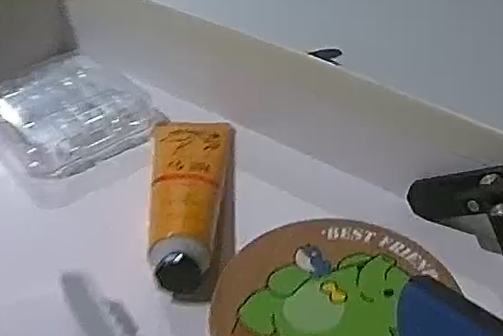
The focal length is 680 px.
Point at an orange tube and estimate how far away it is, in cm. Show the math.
Position in the image: (187, 201)
Edges: (150, 205), (219, 210)
Size in pixels = sqrt((219 - 150)^2 + (210 - 205)^2) = 69 px
Physical size ≈ 2.8 cm
Distance from the camera = focal length * physical size / size in pixels = 680 * 2.8 / 69 = 27.6 cm
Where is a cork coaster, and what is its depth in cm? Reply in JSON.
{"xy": [335, 327], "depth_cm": 23.0}
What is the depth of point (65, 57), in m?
0.391
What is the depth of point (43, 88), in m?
0.367
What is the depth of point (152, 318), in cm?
24.7
